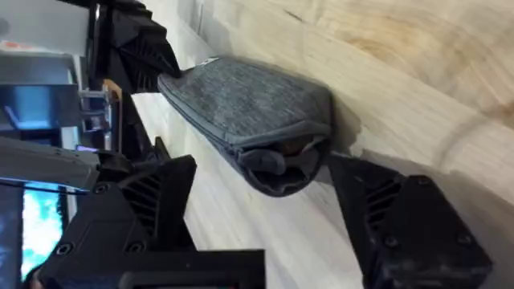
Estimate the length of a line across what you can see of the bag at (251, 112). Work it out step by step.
True size: about 8.8 cm
Edge pixels: (216, 148), (290, 74)
Apparent size = sqrt((290 - 216)^2 + (148 - 74)^2) = 105 px
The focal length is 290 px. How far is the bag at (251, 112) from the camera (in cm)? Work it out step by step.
Distance = focal length * true size / apparent size = 290 * 8.8 / 105 = 24.3 cm
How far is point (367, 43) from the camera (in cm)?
20.6
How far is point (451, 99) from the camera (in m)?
0.16
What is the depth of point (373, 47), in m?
0.20
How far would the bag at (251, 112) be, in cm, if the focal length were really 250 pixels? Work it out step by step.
Distance = focal length * true size / apparent size = 250 * 8.8 / 105 = 21.0 cm
